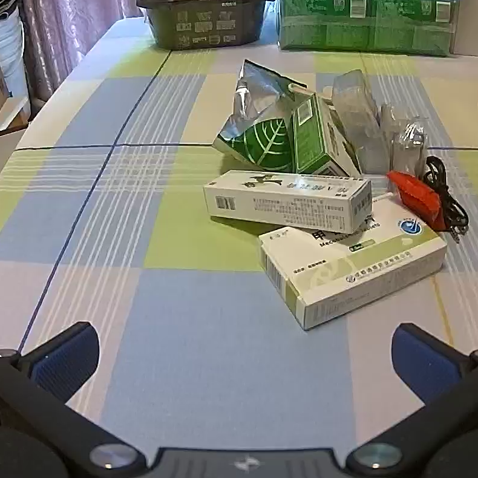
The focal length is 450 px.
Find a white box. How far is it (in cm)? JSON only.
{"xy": [331, 204], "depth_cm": 29.6}
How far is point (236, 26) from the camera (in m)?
0.62
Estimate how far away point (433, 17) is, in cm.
57.4
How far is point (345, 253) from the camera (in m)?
0.30
